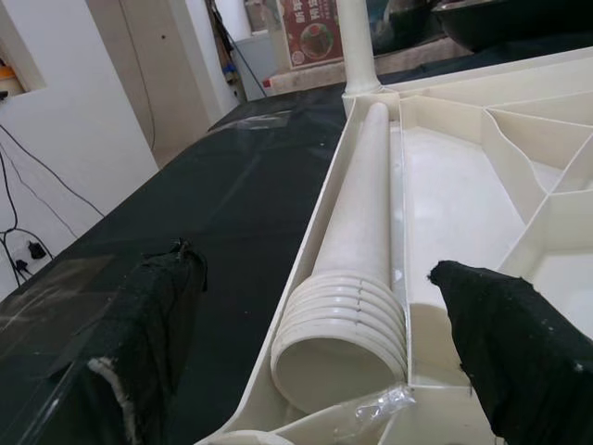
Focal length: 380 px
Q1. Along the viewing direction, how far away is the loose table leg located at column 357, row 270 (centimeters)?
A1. about 14.6 centimeters

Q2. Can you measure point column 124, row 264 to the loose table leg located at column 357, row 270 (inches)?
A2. about 8.7 inches

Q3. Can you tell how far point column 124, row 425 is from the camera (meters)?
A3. about 0.063 meters

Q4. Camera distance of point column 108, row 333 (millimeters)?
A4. about 63 millimeters

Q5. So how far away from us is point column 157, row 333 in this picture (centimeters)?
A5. about 7.1 centimeters

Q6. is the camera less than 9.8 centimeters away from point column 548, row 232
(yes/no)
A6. no

